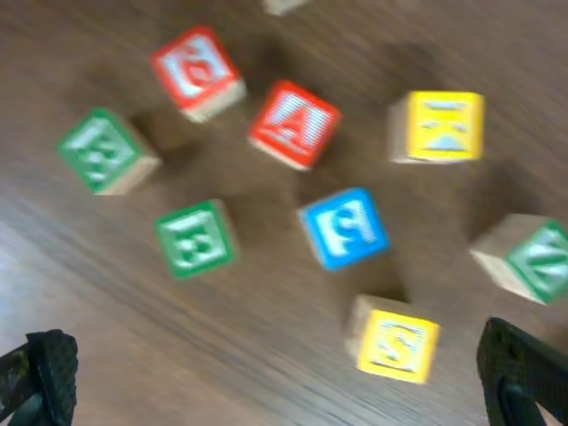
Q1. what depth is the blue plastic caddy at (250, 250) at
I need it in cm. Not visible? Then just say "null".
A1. null

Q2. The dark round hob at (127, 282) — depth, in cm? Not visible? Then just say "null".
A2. null

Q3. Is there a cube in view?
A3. Yes.

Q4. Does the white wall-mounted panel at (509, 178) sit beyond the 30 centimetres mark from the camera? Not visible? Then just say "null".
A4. null

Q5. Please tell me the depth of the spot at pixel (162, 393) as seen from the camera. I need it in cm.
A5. 21.0 centimetres.

